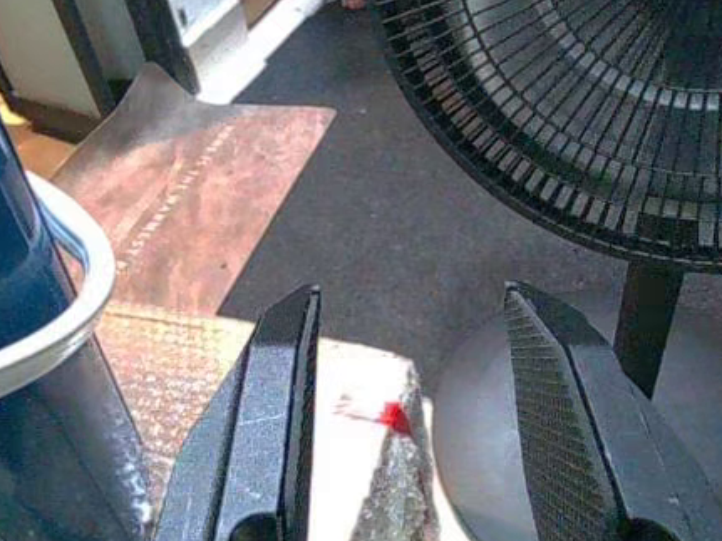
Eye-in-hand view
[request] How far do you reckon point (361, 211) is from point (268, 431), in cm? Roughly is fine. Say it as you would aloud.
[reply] Eighty-five centimetres.
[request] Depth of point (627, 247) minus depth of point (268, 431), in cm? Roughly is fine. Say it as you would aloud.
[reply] Twenty-nine centimetres.
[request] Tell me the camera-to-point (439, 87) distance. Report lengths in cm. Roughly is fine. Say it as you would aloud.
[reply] Thirty-six centimetres.
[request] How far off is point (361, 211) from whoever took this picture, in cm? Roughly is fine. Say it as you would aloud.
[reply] Ninety-two centimetres.
